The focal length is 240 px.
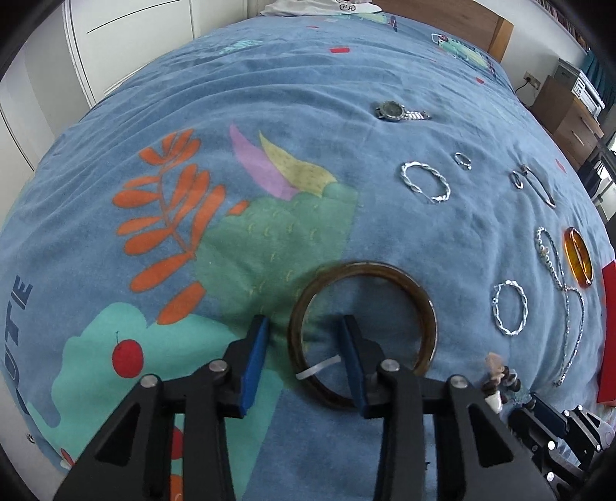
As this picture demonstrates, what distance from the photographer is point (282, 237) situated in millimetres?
122

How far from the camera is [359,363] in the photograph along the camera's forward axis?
78mm

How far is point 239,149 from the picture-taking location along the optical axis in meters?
0.147

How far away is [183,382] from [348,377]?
66mm

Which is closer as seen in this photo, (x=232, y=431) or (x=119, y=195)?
(x=232, y=431)

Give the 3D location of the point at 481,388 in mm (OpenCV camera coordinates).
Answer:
(102, 74, 92)

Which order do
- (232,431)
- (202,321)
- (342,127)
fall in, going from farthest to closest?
(342,127)
(202,321)
(232,431)

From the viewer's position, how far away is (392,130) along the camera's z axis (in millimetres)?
167

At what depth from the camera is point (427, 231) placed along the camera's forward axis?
0.128m

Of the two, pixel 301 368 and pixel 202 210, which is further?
pixel 202 210

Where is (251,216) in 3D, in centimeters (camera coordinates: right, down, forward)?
(-2.9, -2.4, 12.6)

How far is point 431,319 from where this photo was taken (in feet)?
0.341

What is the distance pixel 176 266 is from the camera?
11.4 cm

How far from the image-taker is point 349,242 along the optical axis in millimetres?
122

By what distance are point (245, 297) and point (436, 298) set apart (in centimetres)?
9.9

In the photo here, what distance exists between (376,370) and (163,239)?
0.127 meters

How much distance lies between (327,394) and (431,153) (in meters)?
0.188
